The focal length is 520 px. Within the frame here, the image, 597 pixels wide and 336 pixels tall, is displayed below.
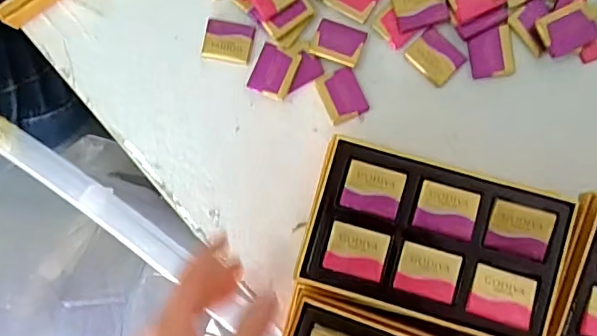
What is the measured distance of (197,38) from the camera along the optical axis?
1.403 ft

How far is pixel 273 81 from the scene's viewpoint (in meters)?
0.41

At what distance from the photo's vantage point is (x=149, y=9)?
435mm

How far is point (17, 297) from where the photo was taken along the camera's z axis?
782mm

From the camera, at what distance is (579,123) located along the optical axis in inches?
15.52

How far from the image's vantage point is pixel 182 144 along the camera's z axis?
1.394 feet

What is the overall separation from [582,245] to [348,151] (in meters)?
0.16

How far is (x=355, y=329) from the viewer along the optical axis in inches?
13.35

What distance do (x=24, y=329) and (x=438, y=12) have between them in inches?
29.36

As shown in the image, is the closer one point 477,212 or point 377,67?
point 477,212

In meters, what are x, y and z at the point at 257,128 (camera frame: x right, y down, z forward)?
(-0.033, -0.032, 0.421)

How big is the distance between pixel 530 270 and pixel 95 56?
372 mm

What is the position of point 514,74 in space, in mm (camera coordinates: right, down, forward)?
(168, -73, 401)

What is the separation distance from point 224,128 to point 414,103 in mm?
153

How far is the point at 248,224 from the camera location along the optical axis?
0.42m

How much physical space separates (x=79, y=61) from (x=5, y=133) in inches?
3.77

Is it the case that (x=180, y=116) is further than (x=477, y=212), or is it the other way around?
(x=180, y=116)

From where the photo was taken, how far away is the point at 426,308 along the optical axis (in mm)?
333

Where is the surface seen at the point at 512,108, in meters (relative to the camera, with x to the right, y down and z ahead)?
(0.166, -0.046, 0.399)

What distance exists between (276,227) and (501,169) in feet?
0.59
